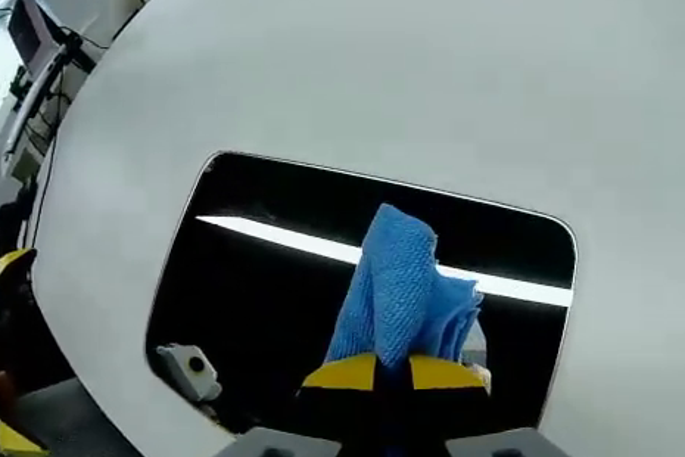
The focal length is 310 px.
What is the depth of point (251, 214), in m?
0.168
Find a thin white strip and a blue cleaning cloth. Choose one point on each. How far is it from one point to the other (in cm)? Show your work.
Thin white strip: at (491, 285), depth ≈ 12.9 cm
Blue cleaning cloth: at (402, 308), depth ≈ 9.9 cm
Offset across the image ≈ 4.3 cm
Depth offset = 12.9 - 9.9 = 3.0 cm
Total distance = √(offset across the image² + depth offset²) = √(4.3² + 3.0²) = 5.2 cm
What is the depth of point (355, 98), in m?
0.191
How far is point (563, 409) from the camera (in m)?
0.105
